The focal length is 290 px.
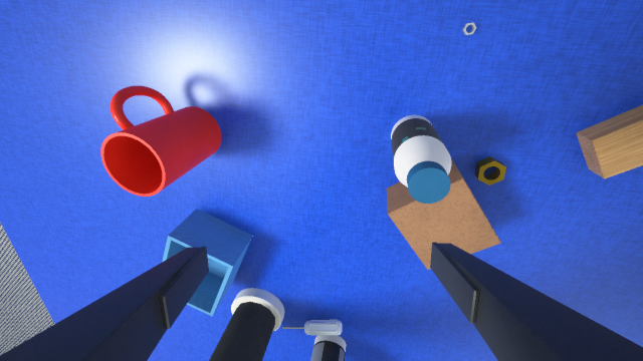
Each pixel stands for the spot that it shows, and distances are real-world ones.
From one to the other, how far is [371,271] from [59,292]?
0.649 m

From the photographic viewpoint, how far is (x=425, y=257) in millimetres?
318

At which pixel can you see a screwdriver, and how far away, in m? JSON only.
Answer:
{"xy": [319, 327], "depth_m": 0.468}

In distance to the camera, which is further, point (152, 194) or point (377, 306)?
point (377, 306)

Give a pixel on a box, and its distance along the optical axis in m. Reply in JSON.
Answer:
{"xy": [441, 219], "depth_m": 0.294}

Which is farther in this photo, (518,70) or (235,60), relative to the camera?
(235,60)

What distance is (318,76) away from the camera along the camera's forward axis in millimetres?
310

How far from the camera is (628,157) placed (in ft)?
0.874

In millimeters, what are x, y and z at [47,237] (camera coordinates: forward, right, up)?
(519, -497, -103)

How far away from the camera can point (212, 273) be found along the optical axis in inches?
18.83

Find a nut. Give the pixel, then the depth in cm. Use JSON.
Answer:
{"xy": [473, 28], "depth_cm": 26.2}

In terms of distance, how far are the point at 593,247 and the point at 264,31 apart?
452mm

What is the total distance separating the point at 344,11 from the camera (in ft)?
0.914

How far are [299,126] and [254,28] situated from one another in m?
0.113

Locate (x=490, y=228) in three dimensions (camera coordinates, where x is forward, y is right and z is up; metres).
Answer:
(0.288, 0.171, -0.048)

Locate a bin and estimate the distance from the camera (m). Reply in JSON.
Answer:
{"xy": [219, 249], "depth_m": 0.384}

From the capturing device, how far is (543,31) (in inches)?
10.15

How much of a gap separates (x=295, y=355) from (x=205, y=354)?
0.205 metres

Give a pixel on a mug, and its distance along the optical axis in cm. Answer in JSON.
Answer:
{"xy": [165, 138], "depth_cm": 27.6}

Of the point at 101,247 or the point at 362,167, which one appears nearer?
the point at 362,167

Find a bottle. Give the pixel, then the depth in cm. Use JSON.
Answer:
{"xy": [421, 159], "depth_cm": 22.2}

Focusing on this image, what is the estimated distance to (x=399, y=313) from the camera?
0.446m

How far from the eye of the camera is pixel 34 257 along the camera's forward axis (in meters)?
0.554
